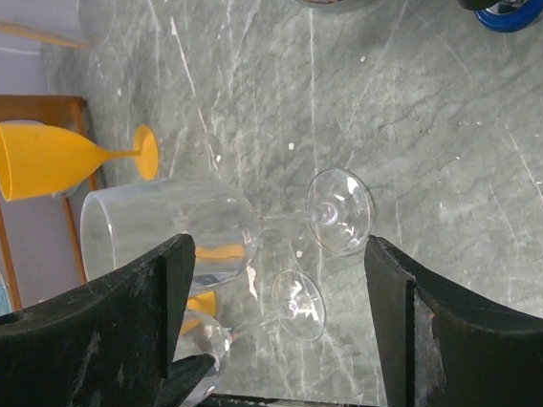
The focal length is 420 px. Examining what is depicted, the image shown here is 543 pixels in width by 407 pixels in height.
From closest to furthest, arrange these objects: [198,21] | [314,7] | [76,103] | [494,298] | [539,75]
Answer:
[539,75], [494,298], [314,7], [198,21], [76,103]

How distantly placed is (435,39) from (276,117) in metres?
0.154

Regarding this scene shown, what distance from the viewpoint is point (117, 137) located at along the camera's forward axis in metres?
0.639

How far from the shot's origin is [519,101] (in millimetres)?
215

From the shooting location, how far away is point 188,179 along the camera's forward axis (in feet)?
1.621

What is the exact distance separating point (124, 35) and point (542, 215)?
54.7 cm

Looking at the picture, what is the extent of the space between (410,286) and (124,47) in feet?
1.907

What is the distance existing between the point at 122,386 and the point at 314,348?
29.9 centimetres

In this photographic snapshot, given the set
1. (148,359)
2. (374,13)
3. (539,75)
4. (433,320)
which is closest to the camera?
(433,320)

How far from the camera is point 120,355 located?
94mm

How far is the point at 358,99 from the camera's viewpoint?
0.968 feet

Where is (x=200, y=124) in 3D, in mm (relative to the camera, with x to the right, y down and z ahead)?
(-77, -86, 458)

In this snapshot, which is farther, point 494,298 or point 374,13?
point 374,13

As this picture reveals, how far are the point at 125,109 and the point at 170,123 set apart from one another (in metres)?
0.132

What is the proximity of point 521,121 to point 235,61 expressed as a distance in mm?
264

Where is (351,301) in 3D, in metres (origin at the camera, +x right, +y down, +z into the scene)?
(0.064, 0.078, 0.330)

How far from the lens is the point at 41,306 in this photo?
9.2 cm

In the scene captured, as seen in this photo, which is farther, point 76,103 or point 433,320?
point 76,103

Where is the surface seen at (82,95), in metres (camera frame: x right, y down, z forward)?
(-0.323, -0.186, 0.723)

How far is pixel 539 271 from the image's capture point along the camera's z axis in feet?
0.724

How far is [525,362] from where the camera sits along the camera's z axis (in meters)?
0.049

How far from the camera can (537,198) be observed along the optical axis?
21.6 centimetres

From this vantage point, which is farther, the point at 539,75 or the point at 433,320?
the point at 539,75
